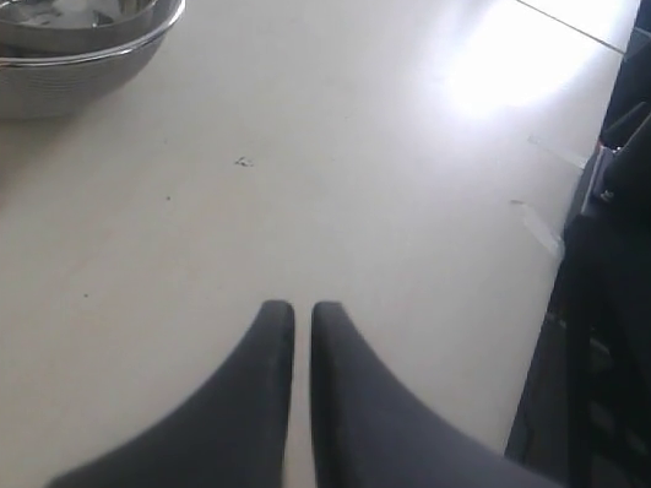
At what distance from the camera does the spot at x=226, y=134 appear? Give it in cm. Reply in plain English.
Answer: Looking through the camera, the spot at x=226, y=134 is about 43.2 centimeters away.
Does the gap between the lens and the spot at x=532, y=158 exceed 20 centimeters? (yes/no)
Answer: yes
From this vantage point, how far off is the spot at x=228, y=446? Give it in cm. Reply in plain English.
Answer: From where the picture was taken, the spot at x=228, y=446 is about 6.5 centimeters away.
